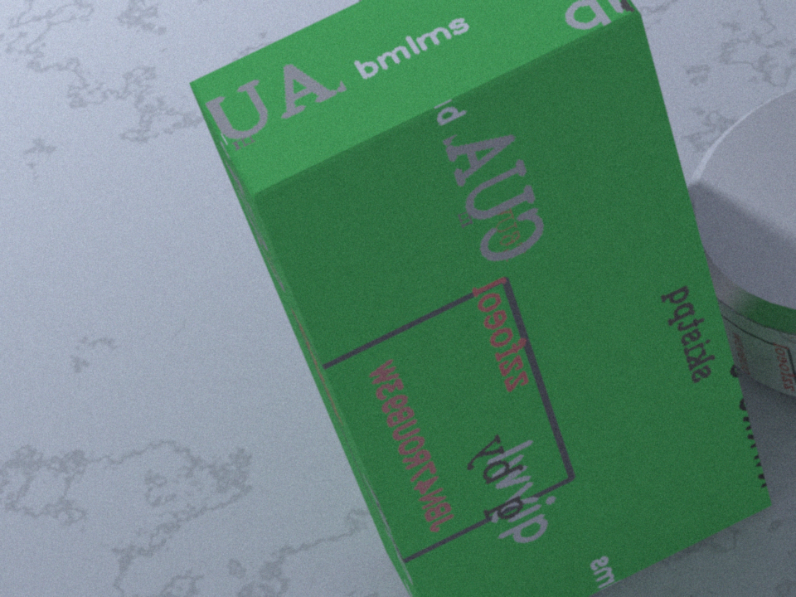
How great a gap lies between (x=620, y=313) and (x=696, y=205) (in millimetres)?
94

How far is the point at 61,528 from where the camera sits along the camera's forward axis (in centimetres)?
83.4

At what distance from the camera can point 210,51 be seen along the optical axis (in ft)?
3.068

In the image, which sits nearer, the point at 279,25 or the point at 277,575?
the point at 277,575

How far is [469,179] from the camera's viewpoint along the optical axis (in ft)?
2.206

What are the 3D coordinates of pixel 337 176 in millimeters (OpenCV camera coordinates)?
(-12, -25, 658)

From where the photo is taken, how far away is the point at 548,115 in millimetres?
669

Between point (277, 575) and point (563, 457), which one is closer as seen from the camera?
point (563, 457)

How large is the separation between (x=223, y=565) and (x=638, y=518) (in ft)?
0.363

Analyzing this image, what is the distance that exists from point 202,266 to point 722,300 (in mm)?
161

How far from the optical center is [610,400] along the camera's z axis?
735 mm

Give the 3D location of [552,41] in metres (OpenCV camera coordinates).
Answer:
(0.031, -0.052, 0.660)

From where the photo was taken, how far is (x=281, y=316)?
2.830 feet

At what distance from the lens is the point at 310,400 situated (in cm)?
84.1

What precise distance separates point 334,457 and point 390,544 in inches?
2.62

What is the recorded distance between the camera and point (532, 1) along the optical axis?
0.669m

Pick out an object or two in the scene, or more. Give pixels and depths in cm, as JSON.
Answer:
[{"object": "box", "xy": [495, 286], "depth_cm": 69.6}]
